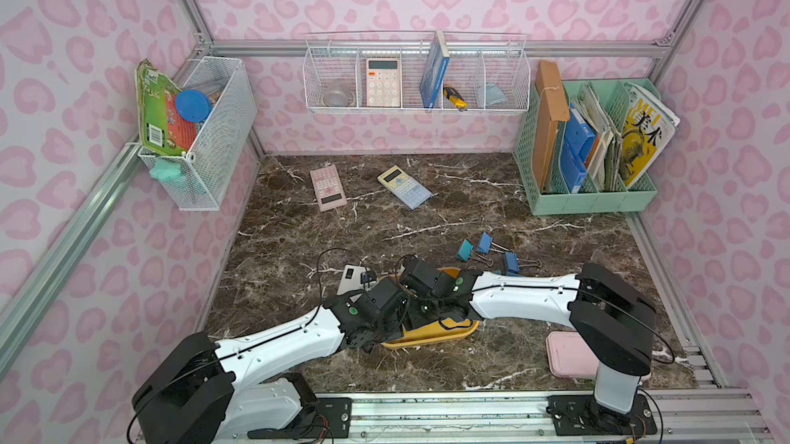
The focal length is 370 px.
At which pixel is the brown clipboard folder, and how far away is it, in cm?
(553, 109), 85.1 cm
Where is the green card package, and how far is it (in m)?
(162, 130), 0.706 m
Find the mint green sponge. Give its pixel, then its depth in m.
(163, 168), 0.645 m
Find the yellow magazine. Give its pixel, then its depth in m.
(650, 124), 0.988 m
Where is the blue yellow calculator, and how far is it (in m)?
(410, 191), 1.110 m
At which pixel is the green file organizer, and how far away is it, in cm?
(587, 146), 98.1 cm
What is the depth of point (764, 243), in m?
0.748
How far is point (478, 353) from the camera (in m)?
0.831
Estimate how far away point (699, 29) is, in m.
0.891
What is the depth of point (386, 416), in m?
0.766
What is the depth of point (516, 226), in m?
1.047
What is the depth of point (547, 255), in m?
0.991
